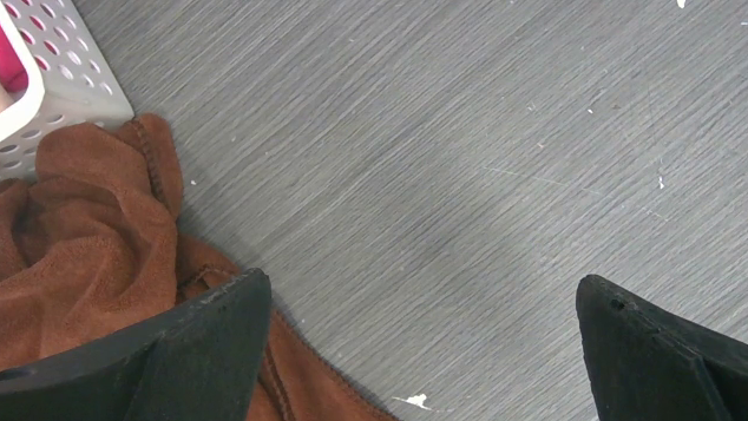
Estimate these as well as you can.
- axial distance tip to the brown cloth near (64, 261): 2.3 inches.
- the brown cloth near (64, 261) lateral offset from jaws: Left by 6.8 inches.
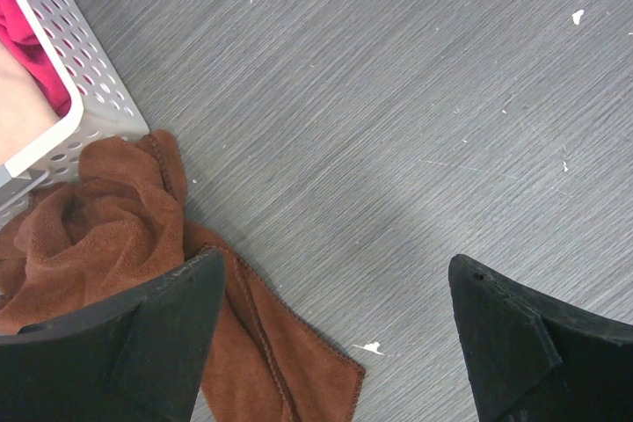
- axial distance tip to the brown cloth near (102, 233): 2.3 inches.
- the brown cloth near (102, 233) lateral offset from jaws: Left by 5.8 inches.
